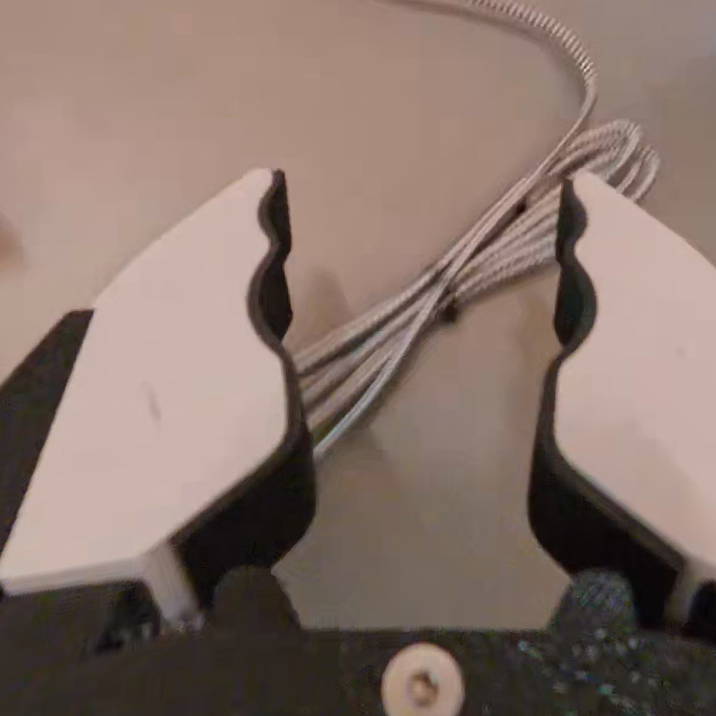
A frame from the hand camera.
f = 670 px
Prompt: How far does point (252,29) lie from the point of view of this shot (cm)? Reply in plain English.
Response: Measured from the camera, point (252,29) is 20.3 cm away.

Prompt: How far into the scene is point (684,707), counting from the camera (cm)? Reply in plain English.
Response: Point (684,707) has a depth from the camera of 5.2 cm.

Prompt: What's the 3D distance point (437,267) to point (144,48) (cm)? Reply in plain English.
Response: distance from point (437,267) to point (144,48) is roughly 11.3 cm

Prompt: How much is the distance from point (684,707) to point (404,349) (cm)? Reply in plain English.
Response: Going straight from point (684,707) to point (404,349) covers 15.1 cm.

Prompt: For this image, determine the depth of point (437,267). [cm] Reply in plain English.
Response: Measured from the camera, point (437,267) is 20.6 cm away.

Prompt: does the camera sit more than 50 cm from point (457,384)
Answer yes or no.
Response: No.

